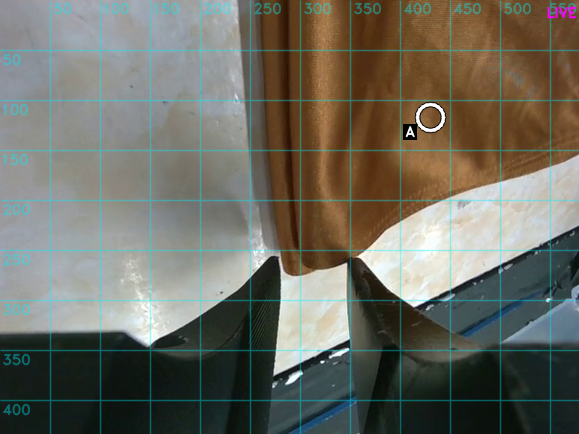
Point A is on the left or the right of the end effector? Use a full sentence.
Measured against the claw, point A lies right.

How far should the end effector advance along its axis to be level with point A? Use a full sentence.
Along the gripper's pointing direction, point A lies ahead of the fingertips by 6.2 centimeters.

